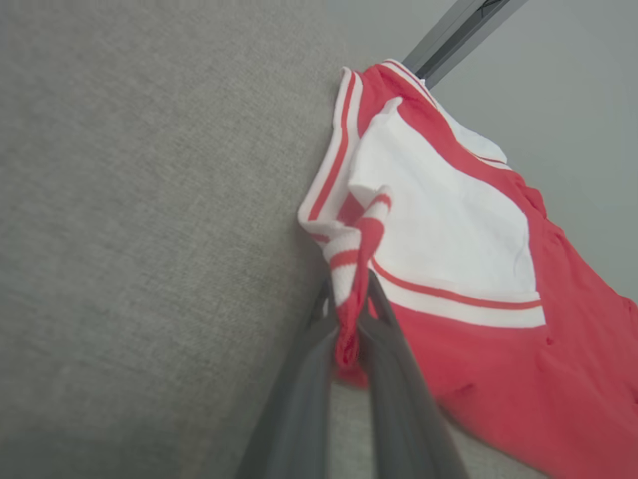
Quick one: depth of point (x=413, y=63), in cm?
Around 52.3 cm
What is the distance between the camera and point (x=617, y=320), in cm?
Around 28.1 cm
Determine the distance from point (x=222, y=255) to point (x=207, y=344). (Unit: cm)
Around 2.7 cm
